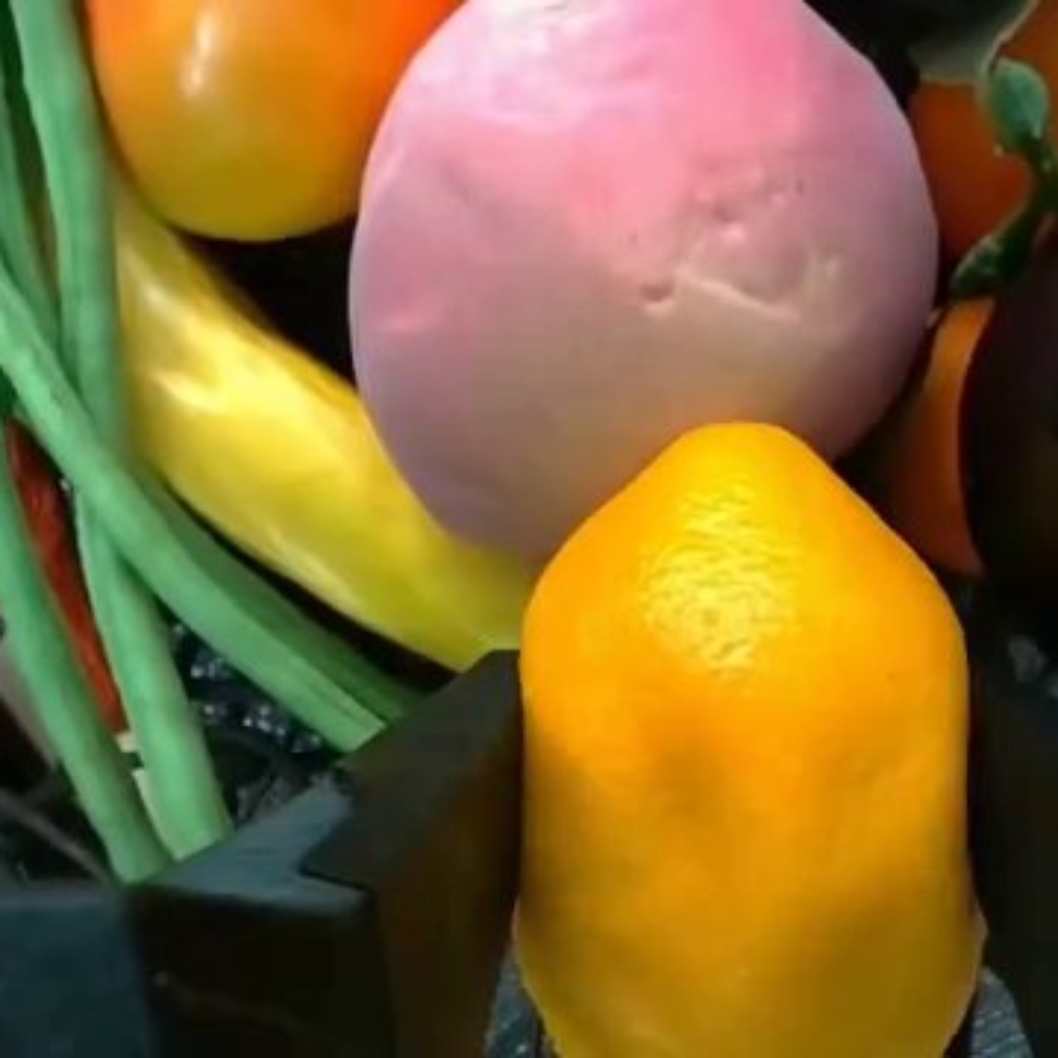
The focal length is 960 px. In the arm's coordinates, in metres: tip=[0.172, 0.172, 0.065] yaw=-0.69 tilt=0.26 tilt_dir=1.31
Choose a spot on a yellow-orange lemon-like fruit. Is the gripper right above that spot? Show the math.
Yellow-orange lemon-like fruit: pixel (745, 736)
Where the gripper would land: (755, 702)
Offset right in the picture ≈ 0.000 m
Offset up in the picture ≈ 0.005 m, after correcting for the viewing angle (in raw pixels, the point is below the landing spot)
Picture right, in the arm's axes = (cos(yaw), sin(yaw)) = (cos(-0.69), sin(-0.69)) = (0.771, -0.637)
Picture up, in the arm's axes = (-sin(yaw), cos(yaw)) = (0.637, 0.771)
Move = offset right × picture right + offset up × picture up = 0.000 × (0.771, -0.637) + 0.005 × (0.637, 0.771) = (0.003, 0.004) m
Target = tip + move = (0.172, 0.172) + (0.003, 0.004) = (0.175, 0.176) m
Length of the move = √(0.003² + 0.004²) = 0.005 m
Lined up (within 0.02 m)? 0.005 < 0.02, so yes
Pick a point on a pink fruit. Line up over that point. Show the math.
Pink fruit: pixel (633, 251)
Where the gripper would land: (755, 702)
Offset right in the picture ≈ -0.014 m
Offset up in the picture ≈ 0.052 m
Picture right, in the arm's axes = (cos(yaw), sin(yaw)) = (cos(-0.69), sin(-0.69)) = (0.771, -0.637)
Picture up, in the arm's axes = (-sin(yaw), cos(yaw)) = (0.637, 0.771)
Move = offset right × picture right + offset up × picture up = -0.014 × (0.771, -0.637) + 0.052 × (0.637, 0.771) = (0.022, 0.049) m
Target = tip + move = (0.172, 0.172) + (0.022, 0.049) = (0.194, 0.221) m
Length of the move = √(0.022² + 0.049²) = 0.054 m
Lined up already (within 0.02 m)? 0.054 ≥ 0.02, so no
